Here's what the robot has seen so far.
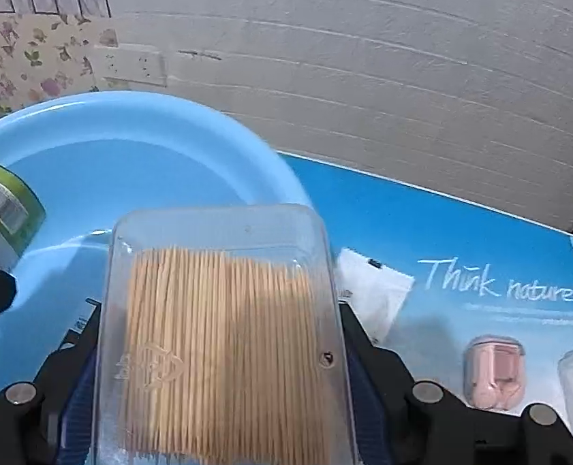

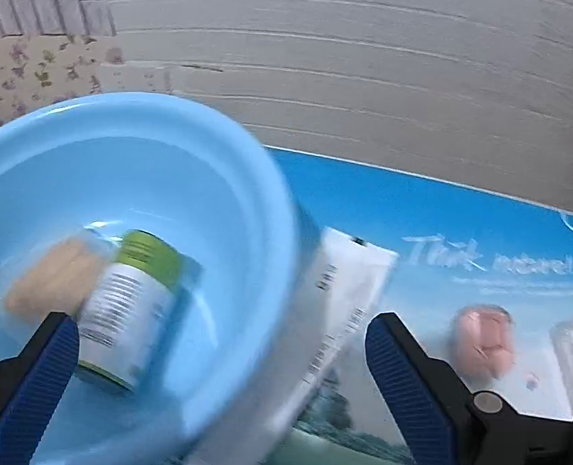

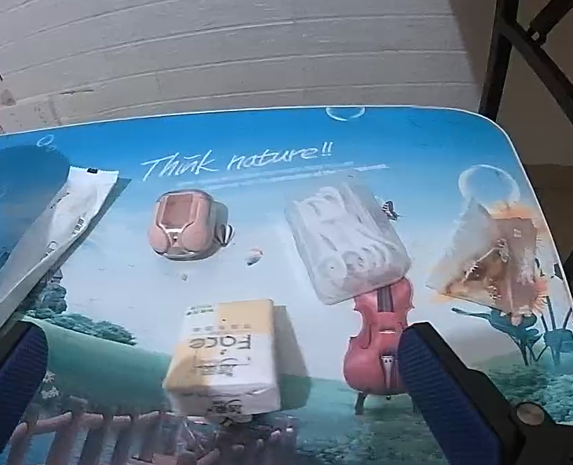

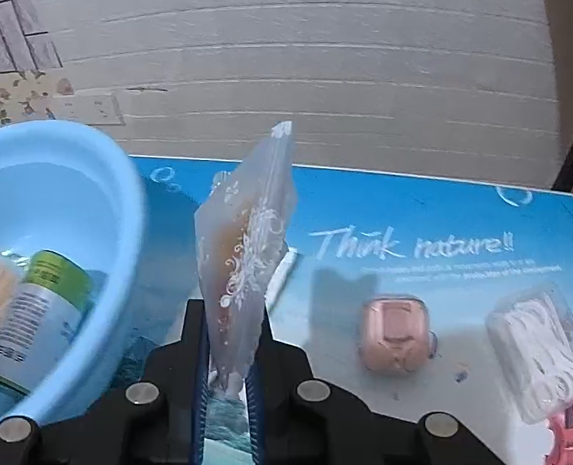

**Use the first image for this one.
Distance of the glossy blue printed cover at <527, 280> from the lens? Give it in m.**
Around 0.292 m.

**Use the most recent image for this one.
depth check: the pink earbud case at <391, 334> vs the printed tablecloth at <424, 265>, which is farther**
The printed tablecloth.

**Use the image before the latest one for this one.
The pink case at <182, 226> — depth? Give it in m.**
Around 0.250 m.

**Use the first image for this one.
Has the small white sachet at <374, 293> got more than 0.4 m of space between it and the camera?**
No.

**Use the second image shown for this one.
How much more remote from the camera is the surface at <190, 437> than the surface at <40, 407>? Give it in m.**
Around 0.057 m.

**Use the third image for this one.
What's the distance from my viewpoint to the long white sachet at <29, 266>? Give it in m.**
Around 0.251 m.

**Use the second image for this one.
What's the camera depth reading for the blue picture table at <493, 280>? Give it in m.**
Around 0.287 m.

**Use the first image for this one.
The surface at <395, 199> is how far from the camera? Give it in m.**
Around 0.331 m.

